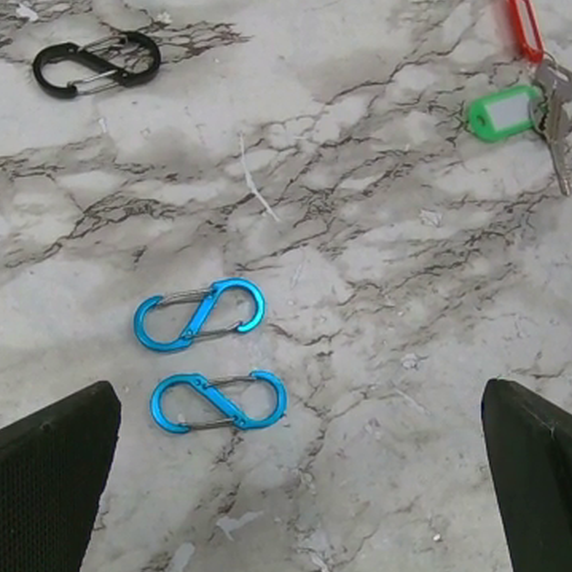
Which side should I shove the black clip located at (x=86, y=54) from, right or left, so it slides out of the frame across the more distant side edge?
Left

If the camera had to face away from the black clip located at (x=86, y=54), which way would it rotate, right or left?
Right

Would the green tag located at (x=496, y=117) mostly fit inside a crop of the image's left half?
No

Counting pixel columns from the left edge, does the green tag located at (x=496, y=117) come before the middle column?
No

